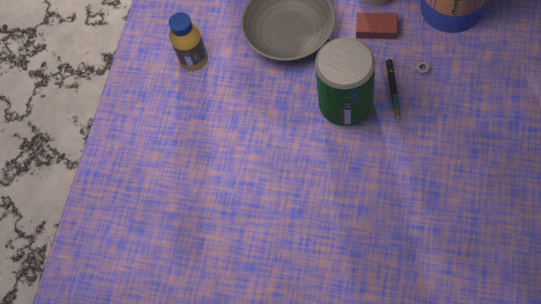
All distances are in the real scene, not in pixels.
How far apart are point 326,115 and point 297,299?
0.808 feet

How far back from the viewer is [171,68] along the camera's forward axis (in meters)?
1.036

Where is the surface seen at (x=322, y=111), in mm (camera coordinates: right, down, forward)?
(69, -54, 965)

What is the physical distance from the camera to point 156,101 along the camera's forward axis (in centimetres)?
101.6

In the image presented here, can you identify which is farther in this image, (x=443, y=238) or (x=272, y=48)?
(x=272, y=48)

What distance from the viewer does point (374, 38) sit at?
101.8 centimetres

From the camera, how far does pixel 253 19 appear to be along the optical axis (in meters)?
1.038

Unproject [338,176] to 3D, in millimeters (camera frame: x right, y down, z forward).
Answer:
(88, 32, 940)

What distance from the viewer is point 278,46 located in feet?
3.371

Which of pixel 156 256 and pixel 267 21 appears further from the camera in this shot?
pixel 267 21

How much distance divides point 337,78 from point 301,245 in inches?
8.45

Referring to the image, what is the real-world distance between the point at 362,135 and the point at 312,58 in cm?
14.0

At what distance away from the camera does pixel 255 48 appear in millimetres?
998

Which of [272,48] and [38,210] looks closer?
[272,48]

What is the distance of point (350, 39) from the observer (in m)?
0.896

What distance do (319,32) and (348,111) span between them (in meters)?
0.157

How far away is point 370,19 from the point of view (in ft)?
3.327
